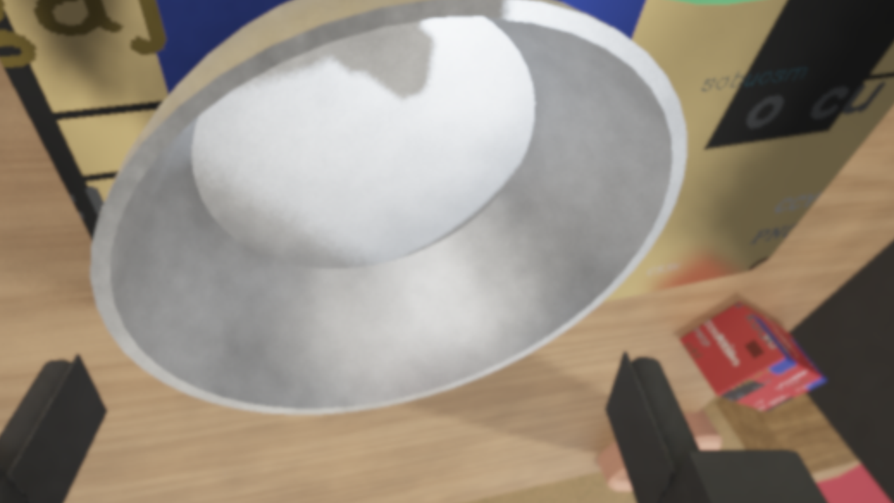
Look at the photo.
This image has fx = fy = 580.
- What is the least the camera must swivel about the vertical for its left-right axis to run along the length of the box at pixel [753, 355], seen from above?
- 46°
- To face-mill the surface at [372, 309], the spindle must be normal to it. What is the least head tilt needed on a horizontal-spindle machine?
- 25°
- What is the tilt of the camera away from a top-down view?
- 54°
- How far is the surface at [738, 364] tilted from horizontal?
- 90°
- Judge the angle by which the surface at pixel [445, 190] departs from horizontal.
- 0°
